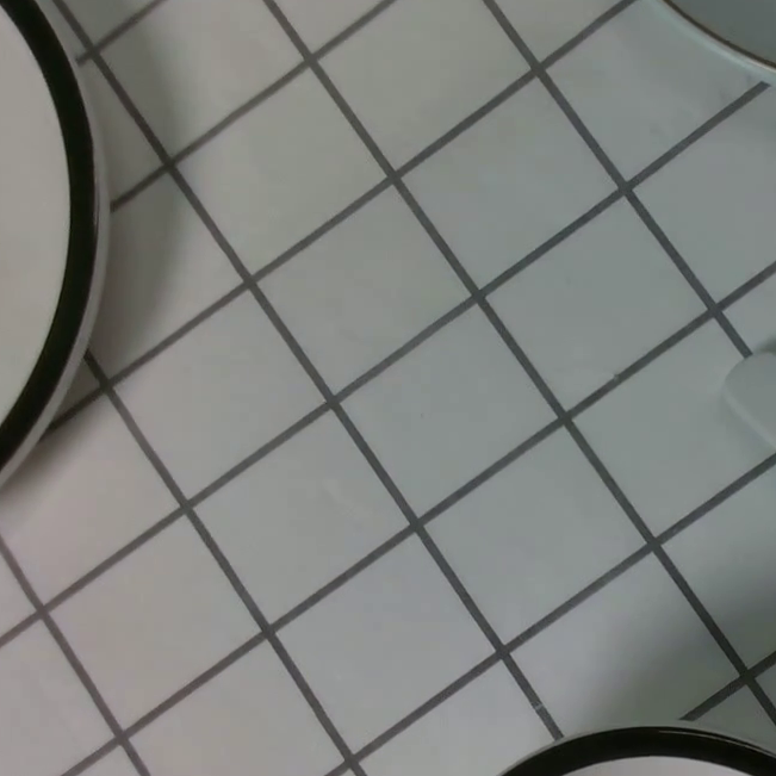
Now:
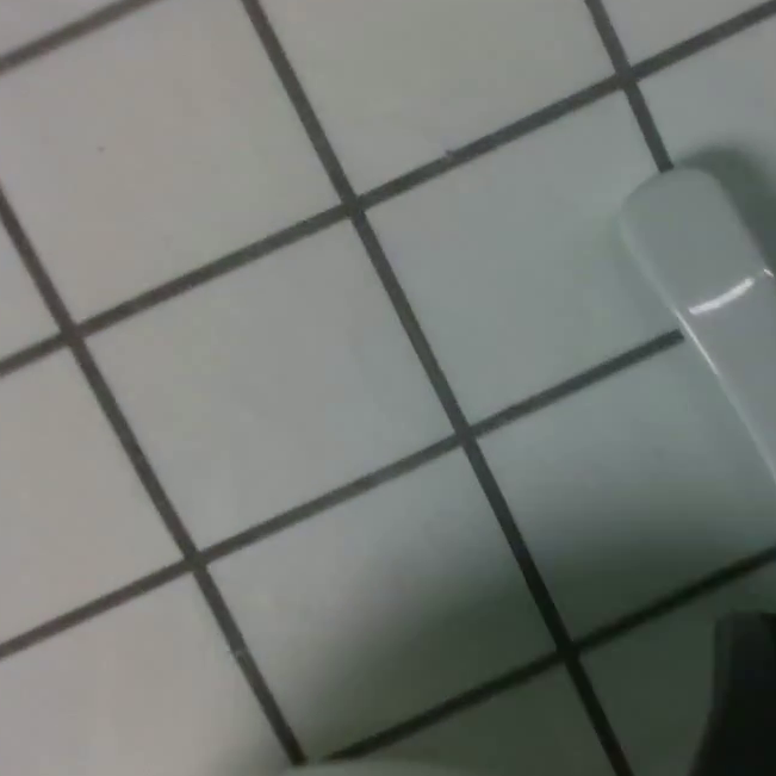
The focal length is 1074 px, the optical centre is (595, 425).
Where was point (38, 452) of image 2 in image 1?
[405, 597]
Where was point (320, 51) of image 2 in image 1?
[532, 335]
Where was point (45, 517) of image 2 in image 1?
[413, 637]
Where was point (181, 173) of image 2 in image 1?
[466, 419]
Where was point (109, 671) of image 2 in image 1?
[461, 732]
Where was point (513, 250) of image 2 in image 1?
[663, 424]
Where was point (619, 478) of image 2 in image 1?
[758, 555]
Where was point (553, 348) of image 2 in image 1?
[699, 479]
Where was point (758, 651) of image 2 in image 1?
on the gripper
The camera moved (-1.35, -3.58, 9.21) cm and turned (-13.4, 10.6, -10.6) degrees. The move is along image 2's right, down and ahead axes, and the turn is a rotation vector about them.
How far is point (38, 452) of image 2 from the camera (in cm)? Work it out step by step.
Match in image 1: (405, 597)
Lens distortion: small
With the camera's turn undone = (405, 597) rotated by (13.4, -10.6, 10.6) degrees = (186, 289)
Disparity in y = 289 - 452 = -163 px
Pixels from centre = 289 - 425 = -136 px
Depth = (focal length * move down - pixels from centre * move ahead) / disparity = (1074 * (-3.58) - (-136) * 9.21) / (-163) = (-3844.92 - (-1252.56)) / (-163) = -2592.36 / (-163) = 15.9 cm
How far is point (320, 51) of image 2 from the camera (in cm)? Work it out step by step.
Match in image 1: (532, 335)
Lens distortion: small
With the camera's turn undone = (532, 335) rotated by (13.4, -10.6, 10.6) degrees = (364, 36)
Disparity in x = 364 - 320 = 44 px
Pixels from centre = 364 - 595 = -231 px
Depth = (focal length * move right - pixels from centre * move ahead) / disparity = (1074 * (-1.35) - (-231) * 9.21) / 44 = (-1449.9 - (-2127.51)) / 44 = 677.61 / 44 = 15.4 cm
